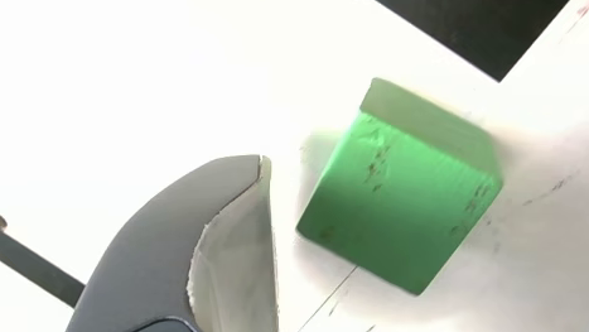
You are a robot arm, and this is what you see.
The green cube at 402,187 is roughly 0.04 m across.
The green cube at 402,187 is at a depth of 0.12 m.
